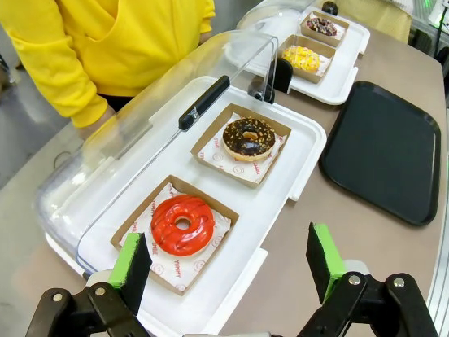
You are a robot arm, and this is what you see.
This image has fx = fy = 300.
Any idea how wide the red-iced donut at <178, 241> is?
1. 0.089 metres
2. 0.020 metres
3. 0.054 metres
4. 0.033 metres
1

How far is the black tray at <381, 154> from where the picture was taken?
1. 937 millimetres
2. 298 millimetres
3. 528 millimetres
3

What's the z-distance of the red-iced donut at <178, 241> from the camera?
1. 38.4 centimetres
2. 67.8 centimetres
1

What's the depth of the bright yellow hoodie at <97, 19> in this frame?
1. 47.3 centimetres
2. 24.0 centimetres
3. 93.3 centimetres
1

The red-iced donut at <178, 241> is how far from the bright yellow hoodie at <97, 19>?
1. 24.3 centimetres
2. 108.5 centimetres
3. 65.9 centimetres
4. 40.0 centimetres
4

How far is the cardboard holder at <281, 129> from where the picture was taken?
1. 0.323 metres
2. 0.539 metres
2

